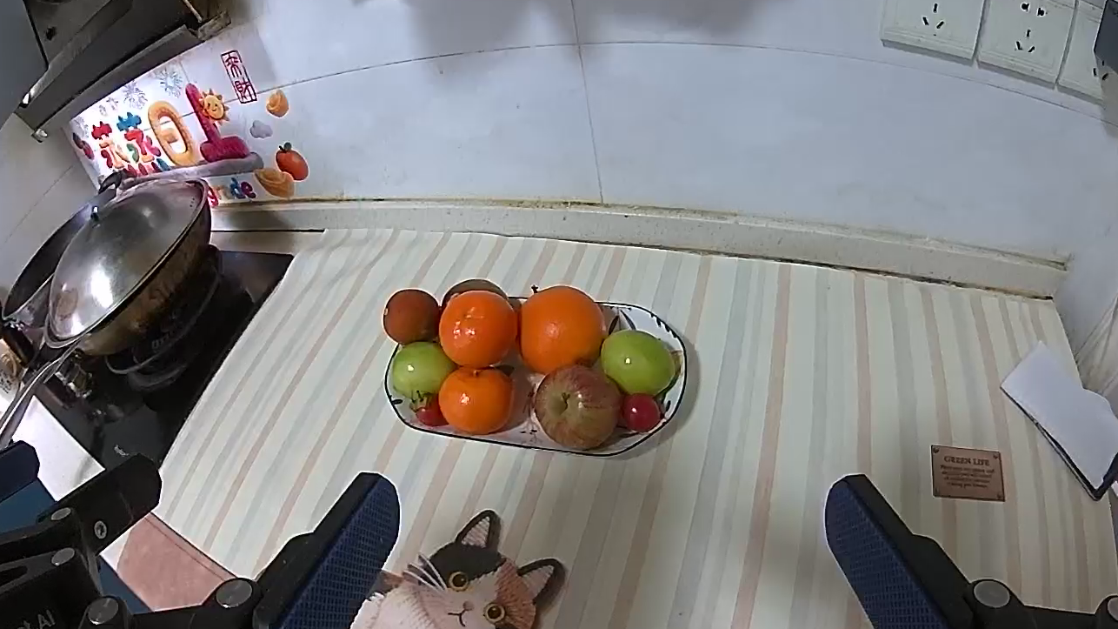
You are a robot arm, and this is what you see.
Input: Relative position in the image: is the small brown label at column 968, row 471 right or left of the red apple at column 575, row 406?
[a] right [b] left
Output: [a] right
Input: Hey, the place where the white oval plate at column 675, row 393 is: how would the white paper at column 1061, row 410 have to move to get there, in the camera's left/right, up/down and forward/back?
[a] right: 14.9 inches / down: 1.0 inches / forward: 2.3 inches [b] left: 14.9 inches / up: 1.0 inches / forward: 2.3 inches [c] right: 14.9 inches / up: 1.0 inches / forward: 2.3 inches [d] left: 14.9 inches / down: 1.0 inches / forward: 2.3 inches
Output: [b] left: 14.9 inches / up: 1.0 inches / forward: 2.3 inches
Input: In this gripper camera view, is the red apple at column 575, row 406 too wide to fit between fingers that open to 6 inches?
[a] Yes [b] No
Output: [b] No
